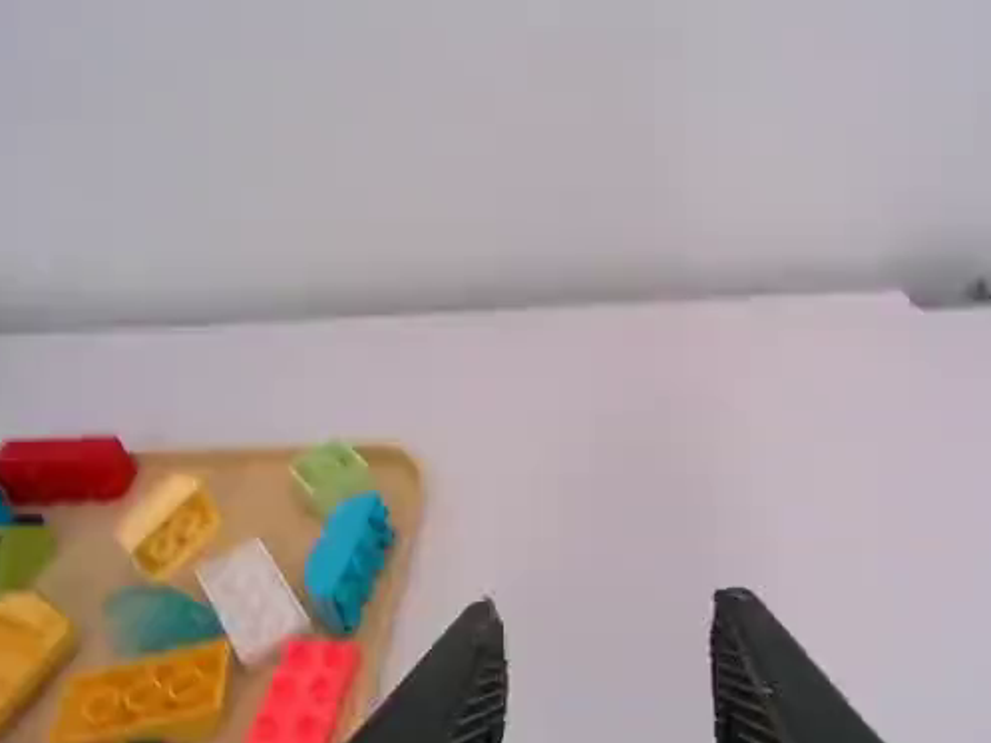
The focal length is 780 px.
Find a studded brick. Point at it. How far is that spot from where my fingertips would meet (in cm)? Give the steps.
Where the fingertips would meet: pixel (612, 636), depth ~ 9.5 cm
Studded brick: pixel (144, 698), depth ~ 31.0 cm
Forward = object depth - fingertip depth = 31.0 - 9.5 = 21.5 cm
Right of the fingertips ~ -18.8 cm
Down from the fingertips ~ 10.4 cm
Total distance = sqrt(forward**2 + right**2 + down**2) = sqrt(21.5**2 + (-18.8)**2 + 10.4**2) = 30.4 cm
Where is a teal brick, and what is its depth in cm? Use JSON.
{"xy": [349, 558], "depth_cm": 35.2}
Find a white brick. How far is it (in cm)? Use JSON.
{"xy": [255, 600], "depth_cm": 35.7}
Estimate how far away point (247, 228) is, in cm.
56.6
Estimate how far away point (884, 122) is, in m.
0.530
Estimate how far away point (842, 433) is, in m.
0.453
